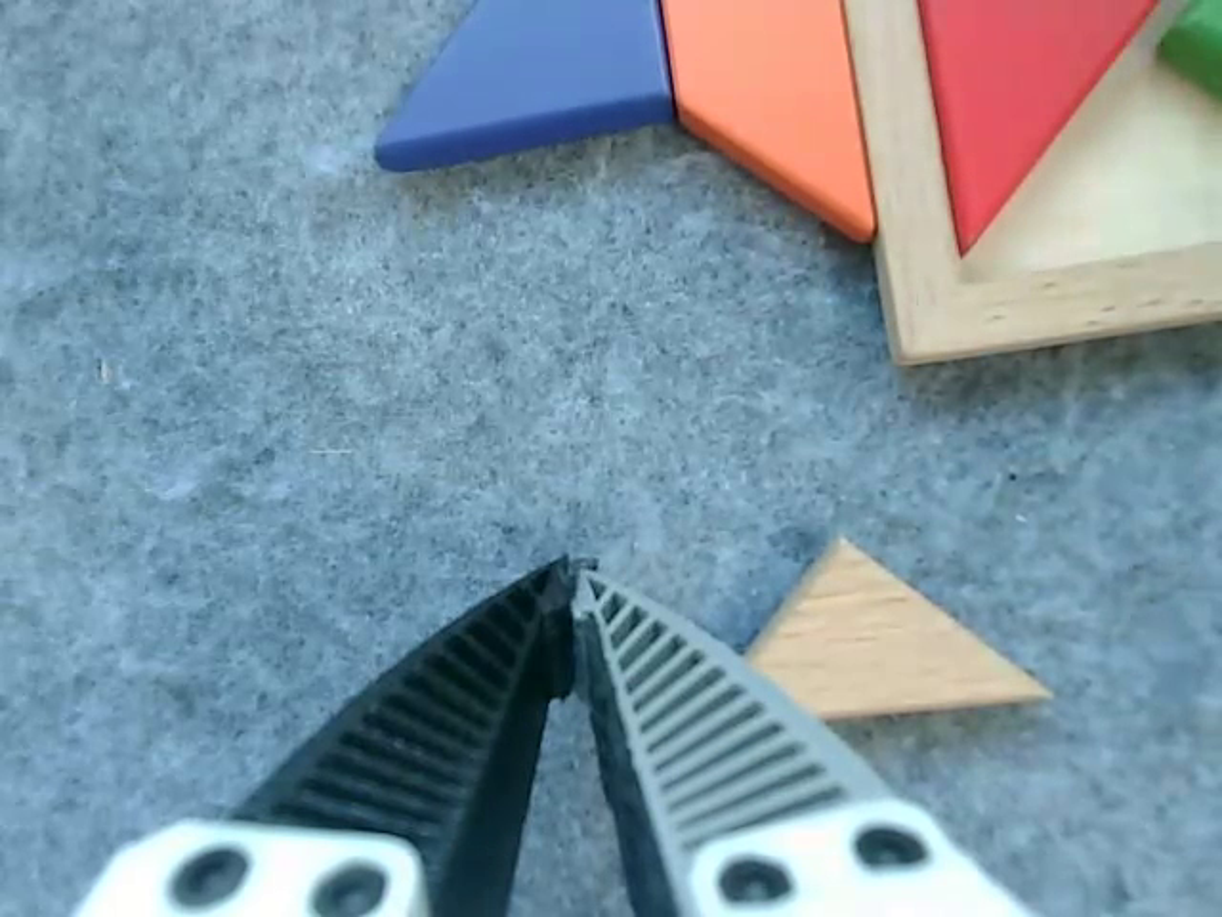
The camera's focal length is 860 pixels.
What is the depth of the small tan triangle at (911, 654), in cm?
11.3
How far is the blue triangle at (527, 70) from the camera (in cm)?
12.7
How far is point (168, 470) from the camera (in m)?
0.137
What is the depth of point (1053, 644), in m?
0.119
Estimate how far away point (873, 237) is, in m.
0.120
